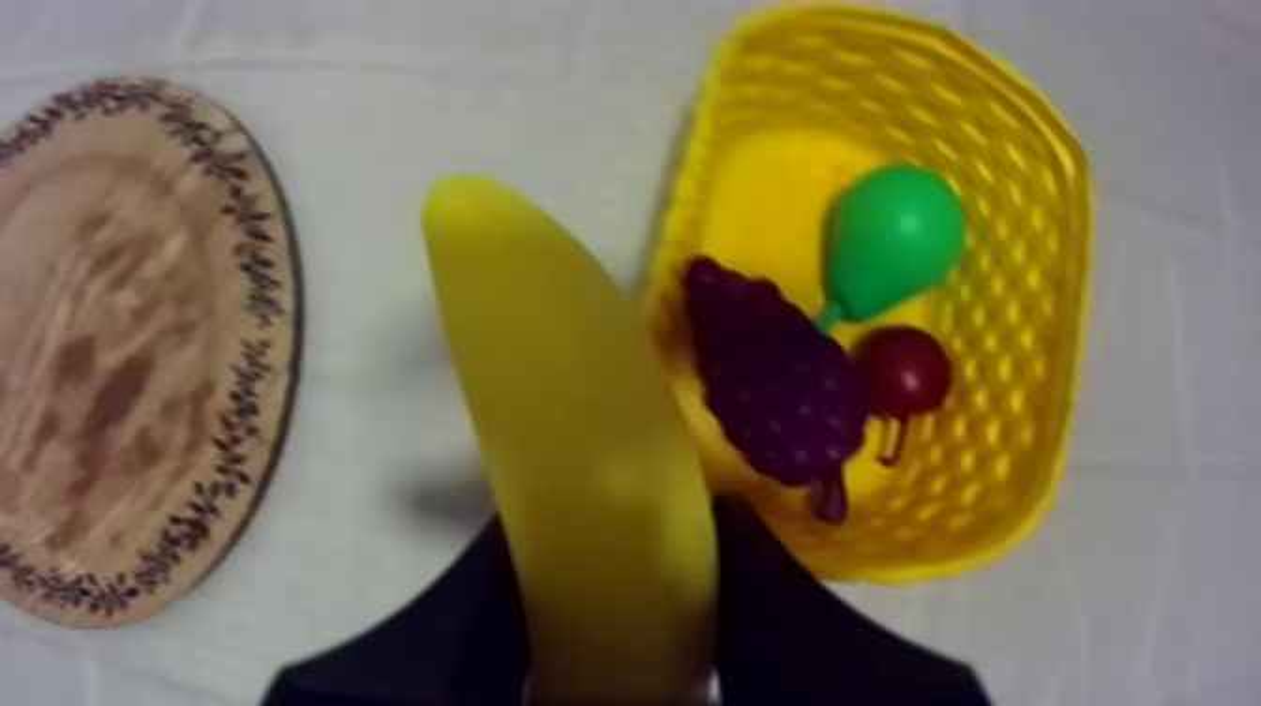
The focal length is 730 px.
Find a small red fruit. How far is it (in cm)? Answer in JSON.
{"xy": [907, 370], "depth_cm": 30.0}
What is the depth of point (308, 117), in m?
0.332
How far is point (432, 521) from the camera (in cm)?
31.8
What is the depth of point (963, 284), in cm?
33.3
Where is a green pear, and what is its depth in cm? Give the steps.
Pixel: (894, 235)
Endpoints: (858, 180), (916, 296)
Apparent size = √((916 - 858)² + (296 - 180)²) = 130 px
Physical size ≈ 5.9 cm
Distance = focal length · physical size / apparent size = 730 · 5.9 / 130 = 33.1 cm
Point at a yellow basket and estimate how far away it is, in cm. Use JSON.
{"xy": [1051, 245], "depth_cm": 28.2}
